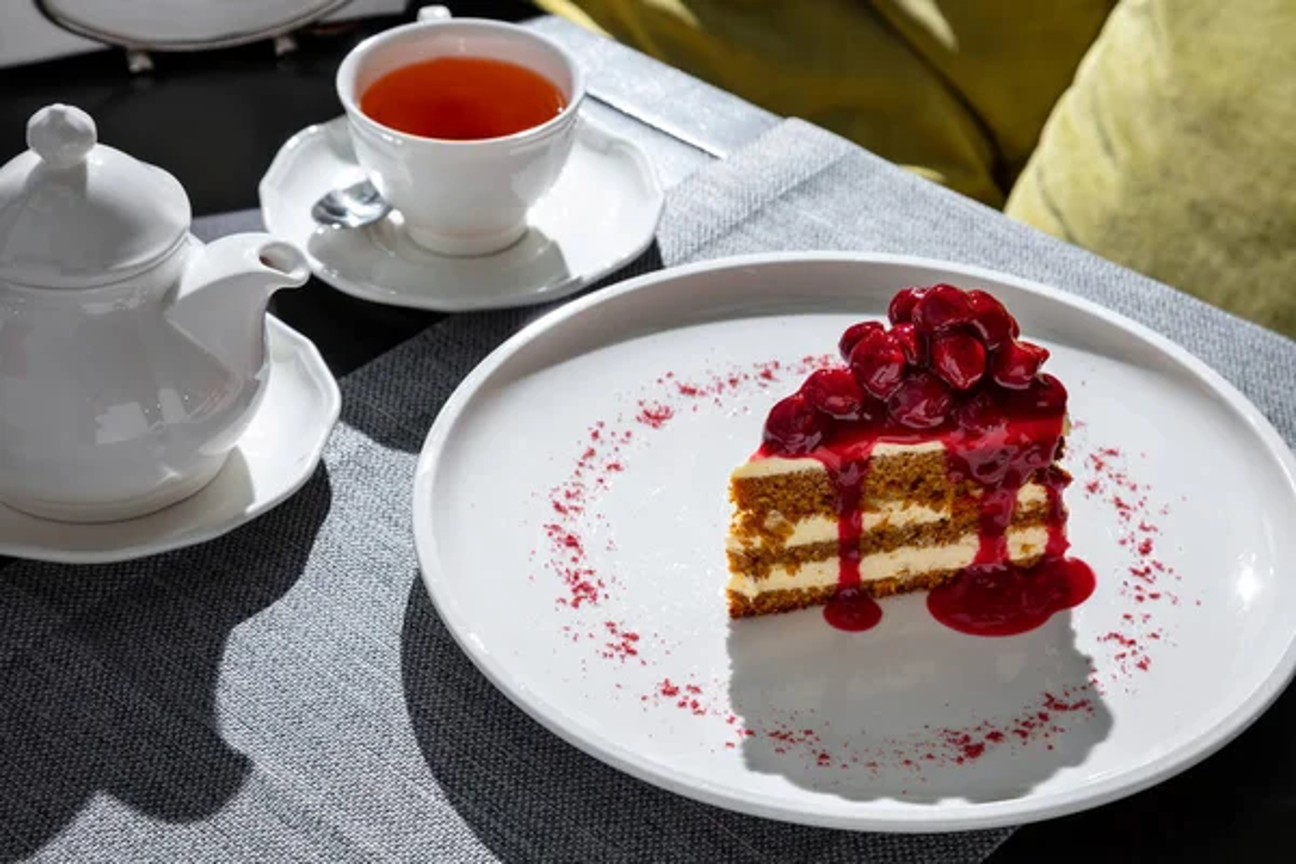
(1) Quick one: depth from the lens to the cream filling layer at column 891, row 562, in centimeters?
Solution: 76.9 cm
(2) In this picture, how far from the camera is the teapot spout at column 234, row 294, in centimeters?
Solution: 73.4 cm
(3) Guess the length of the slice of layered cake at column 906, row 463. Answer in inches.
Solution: 5.0 in
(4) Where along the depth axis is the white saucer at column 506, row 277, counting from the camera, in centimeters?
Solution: 87.7 cm
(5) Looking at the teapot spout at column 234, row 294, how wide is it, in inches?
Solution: 1.1 in
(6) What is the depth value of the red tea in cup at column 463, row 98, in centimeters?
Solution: 90.2 cm
